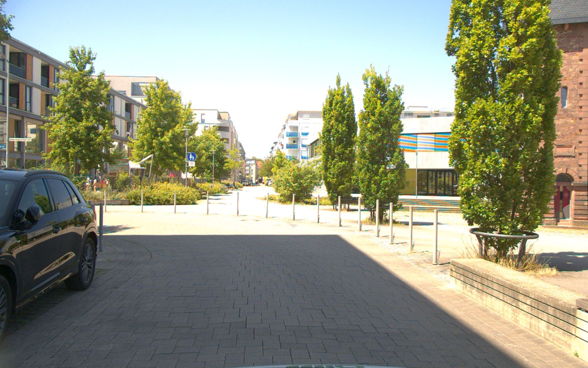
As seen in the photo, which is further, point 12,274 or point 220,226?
point 220,226

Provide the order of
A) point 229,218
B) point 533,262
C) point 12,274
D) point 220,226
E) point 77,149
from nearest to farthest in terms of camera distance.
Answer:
point 12,274
point 533,262
point 220,226
point 229,218
point 77,149

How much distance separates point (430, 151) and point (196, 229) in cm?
4309

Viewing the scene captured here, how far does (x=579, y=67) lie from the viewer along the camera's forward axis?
31354mm

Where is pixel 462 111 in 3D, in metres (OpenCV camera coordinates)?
(3.05, -1.23, 9.22)

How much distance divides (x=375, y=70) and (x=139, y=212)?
12.4 meters

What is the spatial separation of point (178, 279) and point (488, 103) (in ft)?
19.3

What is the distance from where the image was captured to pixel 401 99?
17.6 metres

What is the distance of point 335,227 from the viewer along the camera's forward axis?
53.8ft

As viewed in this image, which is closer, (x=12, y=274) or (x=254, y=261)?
(x=12, y=274)

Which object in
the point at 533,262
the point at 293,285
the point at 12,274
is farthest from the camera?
the point at 533,262

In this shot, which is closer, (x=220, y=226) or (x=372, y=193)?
(x=220, y=226)

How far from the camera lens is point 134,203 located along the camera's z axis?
28.7m

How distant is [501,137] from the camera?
27.4 feet

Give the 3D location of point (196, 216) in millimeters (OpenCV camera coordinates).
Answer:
(-4307, 1427, 20804)

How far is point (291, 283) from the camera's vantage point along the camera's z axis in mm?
7290

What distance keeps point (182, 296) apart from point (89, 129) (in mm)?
26168

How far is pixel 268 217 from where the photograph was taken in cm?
2018

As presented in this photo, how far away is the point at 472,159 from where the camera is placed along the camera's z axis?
9048 millimetres

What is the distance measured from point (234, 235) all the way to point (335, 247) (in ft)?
11.4

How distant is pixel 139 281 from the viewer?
7.47 meters

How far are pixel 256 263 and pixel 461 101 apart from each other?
471 cm

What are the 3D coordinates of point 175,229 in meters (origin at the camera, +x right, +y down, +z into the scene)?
(-3.88, 1.46, 15.61)
